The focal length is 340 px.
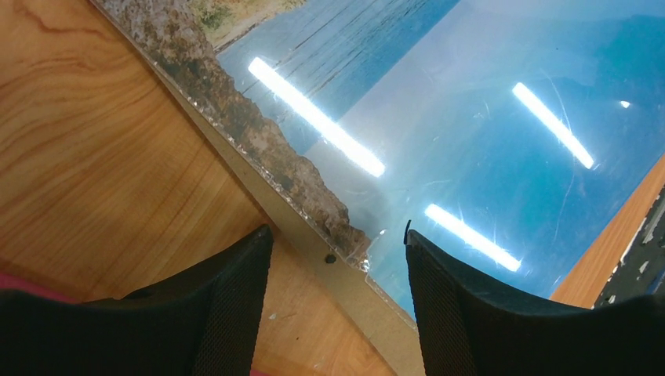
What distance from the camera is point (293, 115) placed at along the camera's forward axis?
0.465ft

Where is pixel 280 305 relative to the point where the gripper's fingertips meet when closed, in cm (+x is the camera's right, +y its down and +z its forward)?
(-2.7, 3.5, 1.0)

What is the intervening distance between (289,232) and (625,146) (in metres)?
0.24

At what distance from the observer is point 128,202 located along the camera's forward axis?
127 millimetres

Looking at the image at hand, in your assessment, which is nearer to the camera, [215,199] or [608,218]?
[215,199]

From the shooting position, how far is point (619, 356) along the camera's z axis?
0.126ft

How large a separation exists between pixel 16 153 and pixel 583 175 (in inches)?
11.56

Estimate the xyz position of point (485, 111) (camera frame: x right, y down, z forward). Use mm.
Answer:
(80, -43, 182)

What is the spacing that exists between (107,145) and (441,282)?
4.82 inches

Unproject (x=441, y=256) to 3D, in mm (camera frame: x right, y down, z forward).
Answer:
(33, 21, 108)

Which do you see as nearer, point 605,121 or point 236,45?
point 236,45

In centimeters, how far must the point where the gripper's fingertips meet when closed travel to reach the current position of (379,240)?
3.1

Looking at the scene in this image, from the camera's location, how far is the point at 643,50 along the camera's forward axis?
0.23 meters

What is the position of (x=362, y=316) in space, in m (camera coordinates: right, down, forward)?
(0.013, 0.065, 0.176)

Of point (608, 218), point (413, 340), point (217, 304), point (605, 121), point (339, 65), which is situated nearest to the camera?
point (217, 304)

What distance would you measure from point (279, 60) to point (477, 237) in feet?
0.48

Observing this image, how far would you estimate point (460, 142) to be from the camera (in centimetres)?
17.9

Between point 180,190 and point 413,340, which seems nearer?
point 180,190

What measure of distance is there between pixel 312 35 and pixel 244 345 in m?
0.12

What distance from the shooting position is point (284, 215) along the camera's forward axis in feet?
0.49

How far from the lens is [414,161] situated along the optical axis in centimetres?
17.0

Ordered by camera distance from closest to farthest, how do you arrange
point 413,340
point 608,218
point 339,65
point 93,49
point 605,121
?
1. point 93,49
2. point 339,65
3. point 413,340
4. point 605,121
5. point 608,218

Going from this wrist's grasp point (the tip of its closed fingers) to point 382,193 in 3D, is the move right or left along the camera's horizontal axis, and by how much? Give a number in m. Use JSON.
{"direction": "right", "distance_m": 0.022}

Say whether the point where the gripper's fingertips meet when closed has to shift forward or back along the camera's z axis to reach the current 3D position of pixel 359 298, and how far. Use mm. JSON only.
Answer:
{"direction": "forward", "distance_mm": 24}

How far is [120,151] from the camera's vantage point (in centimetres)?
12.3

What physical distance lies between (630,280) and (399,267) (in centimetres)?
23.8

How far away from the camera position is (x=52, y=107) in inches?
4.44
